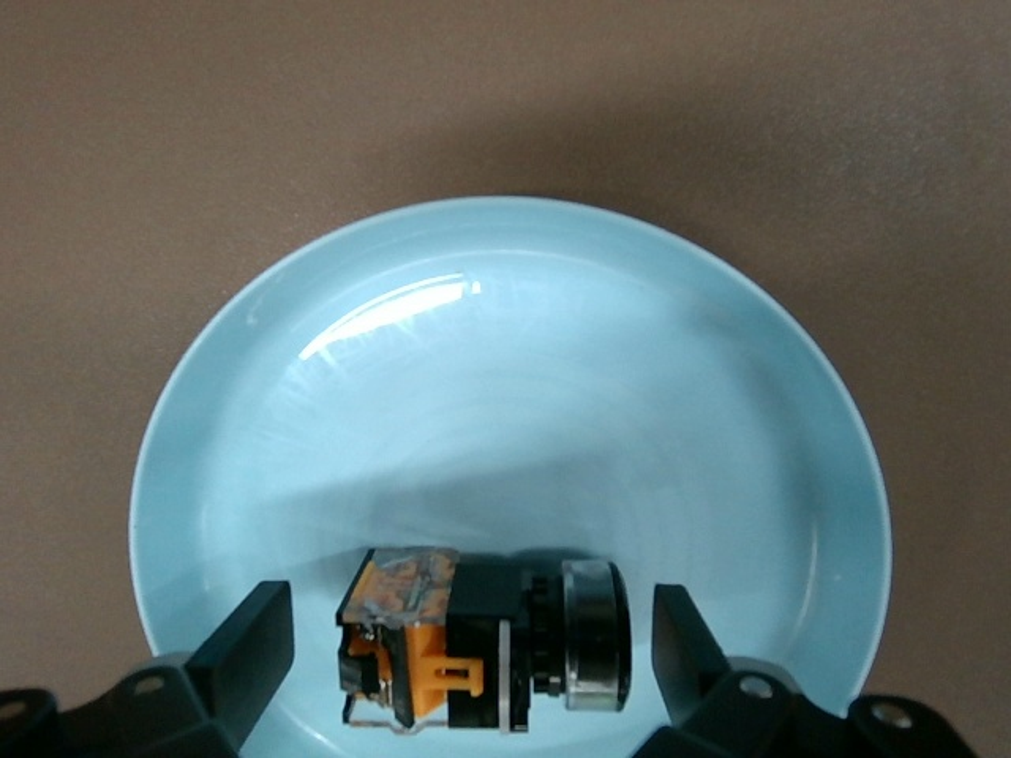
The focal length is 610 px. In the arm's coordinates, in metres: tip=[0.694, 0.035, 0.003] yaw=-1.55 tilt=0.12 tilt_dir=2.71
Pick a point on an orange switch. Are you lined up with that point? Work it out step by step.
Orange switch: at (474, 640)
Going straight down, the gripper lands at: (472, 617)
Offset right in the picture ≈ 0.004 m
Offset up in the picture ≈ 0.012 m, ignoring height (the point only appears below the landing spot because of the viewpoint)
Picture right, in the arm's axes = (cos(yaw), sin(yaw)) = (cos(-1.55), sin(-1.55)) = (0.021, -1.000)
Picture up, in the arm's axes = (-sin(yaw), cos(yaw)) = (1.000, 0.021)
Move = offset right × picture right + offset up × picture up = 0.004 × (0.021, -1.000) + 0.012 × (1.000, 0.021) = (0.012, -0.004) m
Target = tip + move = (0.694, 0.035) + (0.012, -0.004) = (0.706, 0.031) m
Length of the move = √(0.012² + (-0.004)²) = 0.013 m
Lined up (within 0.02 m)? 0.013 < 0.02, so yes
